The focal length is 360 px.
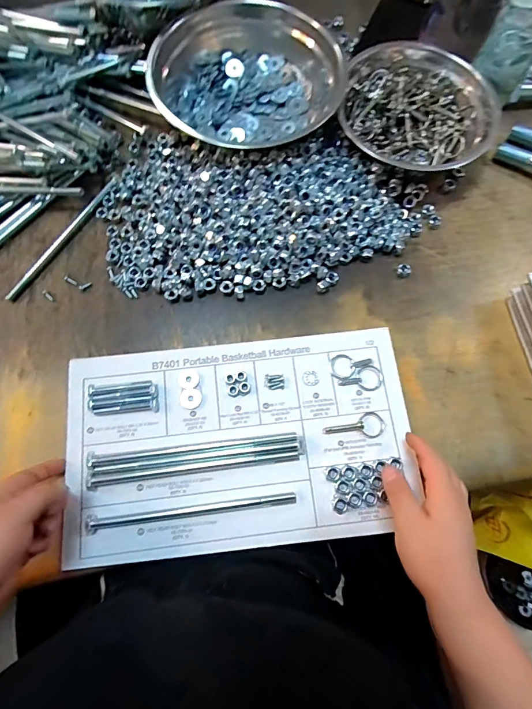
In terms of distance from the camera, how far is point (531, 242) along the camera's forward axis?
501 millimetres

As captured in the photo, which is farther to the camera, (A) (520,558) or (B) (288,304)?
(A) (520,558)

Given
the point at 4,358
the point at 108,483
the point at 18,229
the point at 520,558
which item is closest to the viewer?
the point at 108,483

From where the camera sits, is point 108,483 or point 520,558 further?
point 520,558

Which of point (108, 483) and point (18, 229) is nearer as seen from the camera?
point (108, 483)

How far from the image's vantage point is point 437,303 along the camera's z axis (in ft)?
1.525

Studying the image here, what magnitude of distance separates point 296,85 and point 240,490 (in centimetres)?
57.0

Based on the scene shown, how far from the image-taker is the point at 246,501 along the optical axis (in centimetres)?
39.4

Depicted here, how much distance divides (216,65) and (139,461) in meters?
0.560

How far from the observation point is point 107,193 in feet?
1.608

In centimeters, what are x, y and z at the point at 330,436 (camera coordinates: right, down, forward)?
(7.3, 9.2, 41.0)

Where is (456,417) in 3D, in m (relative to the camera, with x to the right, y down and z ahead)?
(0.222, 0.073, 0.423)

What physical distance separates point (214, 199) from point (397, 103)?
29.0 cm

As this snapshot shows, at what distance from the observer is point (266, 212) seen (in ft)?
1.475

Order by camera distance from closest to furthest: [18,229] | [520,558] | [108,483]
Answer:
1. [108,483]
2. [18,229]
3. [520,558]

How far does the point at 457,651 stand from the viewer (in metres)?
0.274

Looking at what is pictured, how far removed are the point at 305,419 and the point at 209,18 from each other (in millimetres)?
504

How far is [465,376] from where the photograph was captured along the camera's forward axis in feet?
1.433

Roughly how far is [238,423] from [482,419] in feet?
0.924

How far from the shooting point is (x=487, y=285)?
0.472 m

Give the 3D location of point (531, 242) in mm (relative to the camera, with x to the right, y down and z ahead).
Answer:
(366, -154, 501)

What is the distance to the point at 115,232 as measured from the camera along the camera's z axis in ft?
1.561

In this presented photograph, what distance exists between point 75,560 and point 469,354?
494 millimetres
